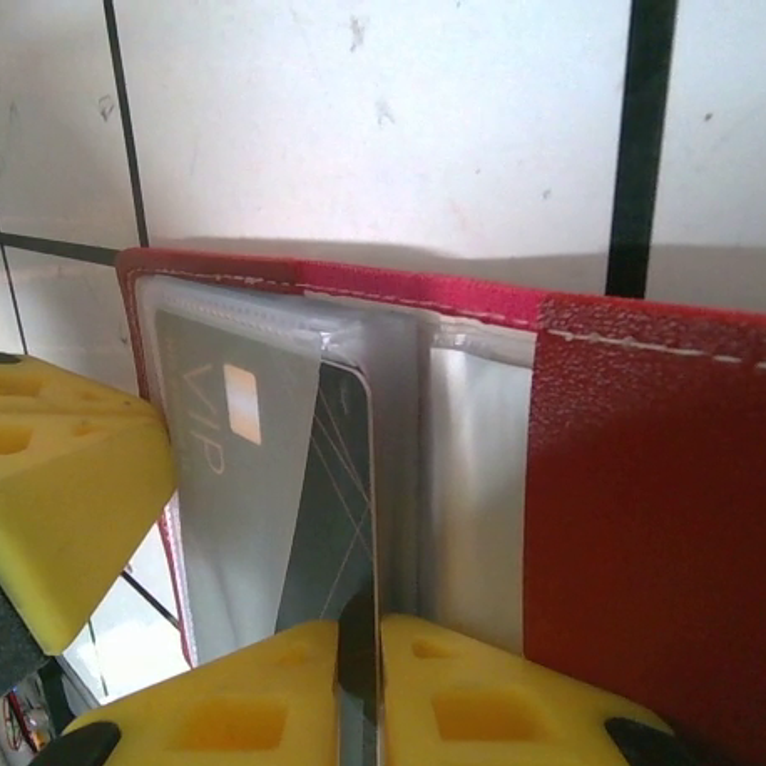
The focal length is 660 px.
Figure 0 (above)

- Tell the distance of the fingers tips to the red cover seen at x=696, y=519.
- 0.05 m
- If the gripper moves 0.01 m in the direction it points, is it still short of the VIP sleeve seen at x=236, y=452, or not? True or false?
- true
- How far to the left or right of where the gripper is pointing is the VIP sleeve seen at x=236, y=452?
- 0.02 m to the left
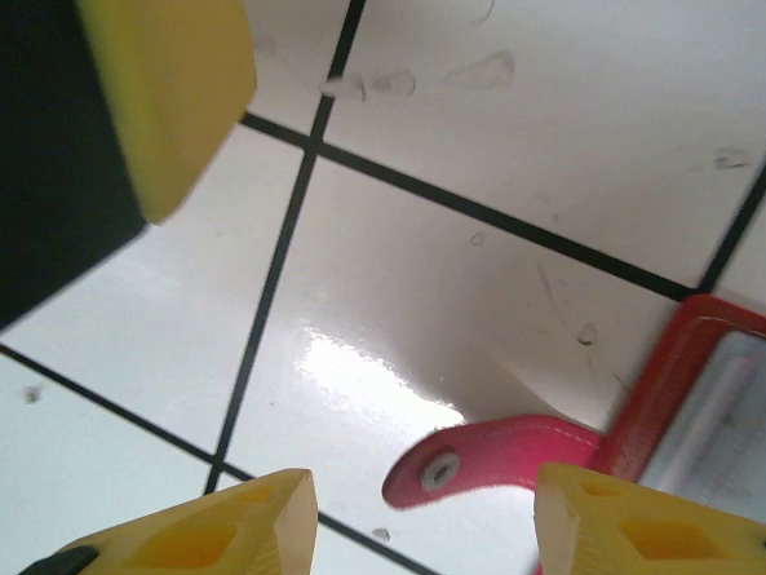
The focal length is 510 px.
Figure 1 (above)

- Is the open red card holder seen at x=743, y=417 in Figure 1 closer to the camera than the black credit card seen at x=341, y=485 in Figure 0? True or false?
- false
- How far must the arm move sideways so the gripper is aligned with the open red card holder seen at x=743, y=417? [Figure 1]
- 0.07 m to the right
